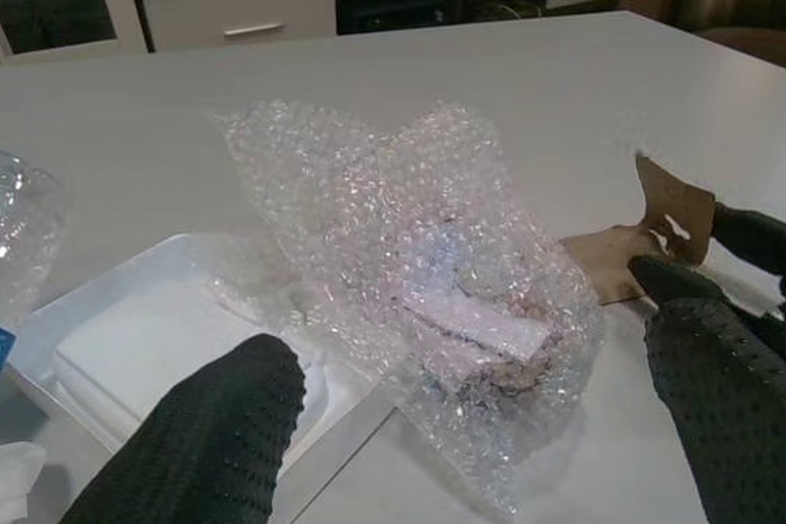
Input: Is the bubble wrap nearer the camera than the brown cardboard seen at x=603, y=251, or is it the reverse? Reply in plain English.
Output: The nearer to the camera, of the bubble wrap and the brown cardboard seen at x=603, y=251, is the bubble wrap.
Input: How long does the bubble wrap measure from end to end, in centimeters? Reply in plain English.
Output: The true length of the bubble wrap, not its pixel size, is 18.6 cm.
